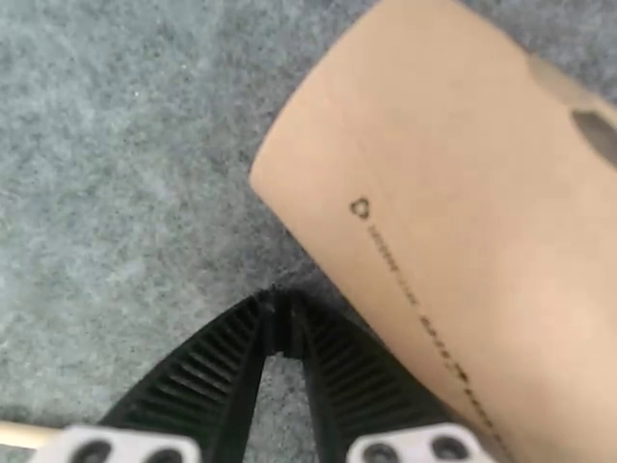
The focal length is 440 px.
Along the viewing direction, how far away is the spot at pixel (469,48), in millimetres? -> 79
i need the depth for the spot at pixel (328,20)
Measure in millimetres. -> 120
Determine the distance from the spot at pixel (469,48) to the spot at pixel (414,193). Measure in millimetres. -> 28
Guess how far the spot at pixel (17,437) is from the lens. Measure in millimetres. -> 124
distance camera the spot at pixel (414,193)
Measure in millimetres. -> 81
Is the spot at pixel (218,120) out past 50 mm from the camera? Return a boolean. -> true
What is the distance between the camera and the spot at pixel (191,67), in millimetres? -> 122
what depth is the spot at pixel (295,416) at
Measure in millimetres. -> 125
